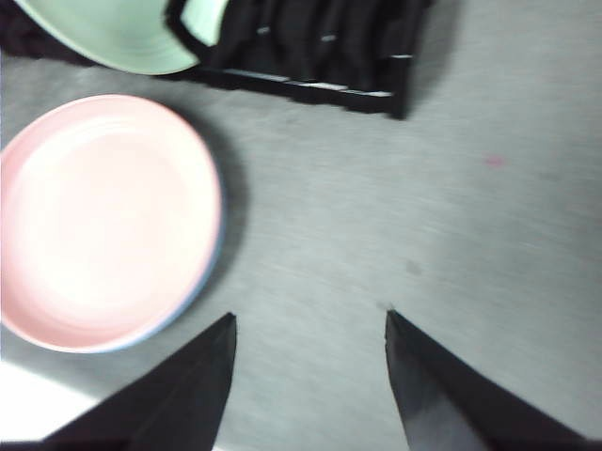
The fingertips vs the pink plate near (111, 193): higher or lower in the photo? lower
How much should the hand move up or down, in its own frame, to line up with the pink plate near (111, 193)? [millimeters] 32 millimetres down
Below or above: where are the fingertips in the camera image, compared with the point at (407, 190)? below
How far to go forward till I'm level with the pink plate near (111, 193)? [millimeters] 235 millimetres
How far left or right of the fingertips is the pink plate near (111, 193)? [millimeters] 164 millimetres left
